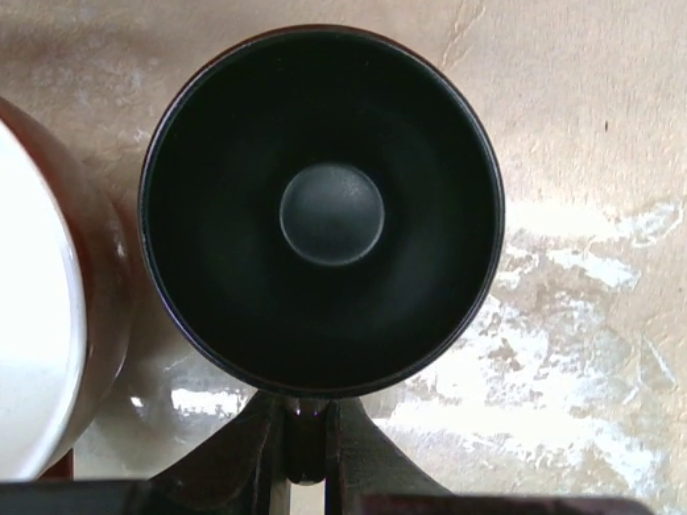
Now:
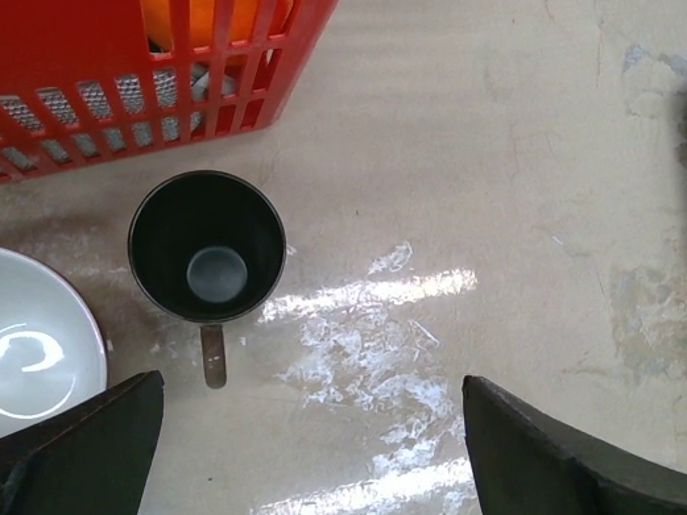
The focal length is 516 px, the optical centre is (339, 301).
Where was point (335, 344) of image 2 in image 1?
[503, 345]
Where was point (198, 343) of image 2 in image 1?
hidden
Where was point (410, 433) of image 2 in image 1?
hidden
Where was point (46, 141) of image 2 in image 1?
out of view
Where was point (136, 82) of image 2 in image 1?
out of view
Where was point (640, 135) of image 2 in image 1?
out of view
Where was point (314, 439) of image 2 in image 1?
hidden
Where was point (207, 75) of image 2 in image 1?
out of view
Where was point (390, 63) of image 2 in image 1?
out of view
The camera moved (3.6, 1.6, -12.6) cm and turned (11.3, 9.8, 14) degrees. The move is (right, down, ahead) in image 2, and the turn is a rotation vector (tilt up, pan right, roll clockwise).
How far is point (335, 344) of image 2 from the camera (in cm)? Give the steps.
In image 1: (503, 345)
Lens distortion: small
With the camera's turn undone = (503, 345) rotated by (-11.3, -9.8, -14) degrees = (432, 415)
Shift in x = 432 - 335 = 97 px
Pixels from centre = 432 - 339 = 93 px
Depth = (focal length * move right - pixels from centre * move ahead) / shift = (516 * 3.6 - 93 * (-12.6)) / 97 = (1857.6 - (-1171.8)) / 97 = 3029.4 / 97 = 31.2 cm
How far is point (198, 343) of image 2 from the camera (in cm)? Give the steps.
In image 1: hidden, so can't triangulate
Estimated depth ≈ 30.0 cm
